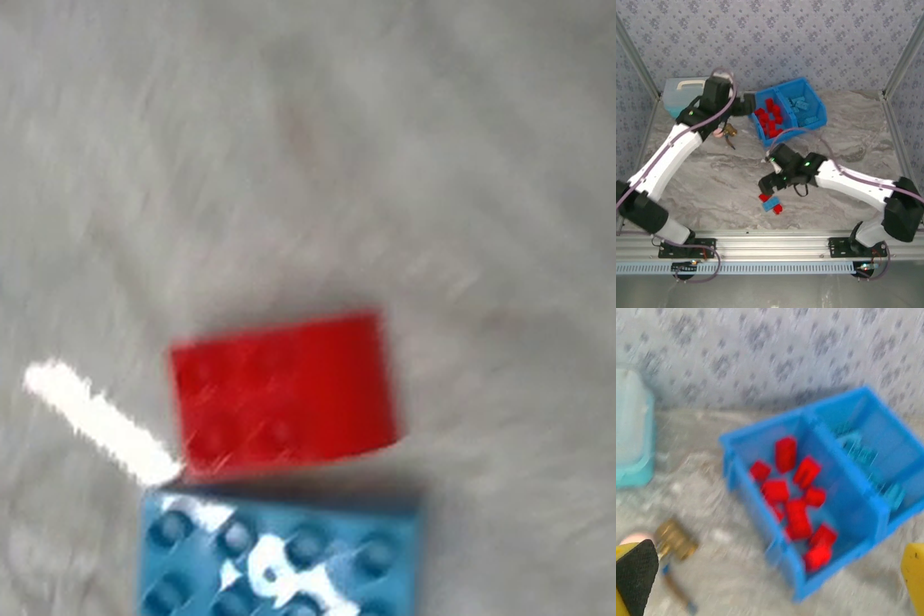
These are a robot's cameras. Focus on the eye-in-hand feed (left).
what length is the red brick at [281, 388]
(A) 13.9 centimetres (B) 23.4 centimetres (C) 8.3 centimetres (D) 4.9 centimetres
D
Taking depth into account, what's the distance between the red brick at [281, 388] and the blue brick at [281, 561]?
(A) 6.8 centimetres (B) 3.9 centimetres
B
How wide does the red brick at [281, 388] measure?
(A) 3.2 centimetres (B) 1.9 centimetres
A
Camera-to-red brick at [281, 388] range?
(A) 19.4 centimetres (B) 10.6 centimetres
A
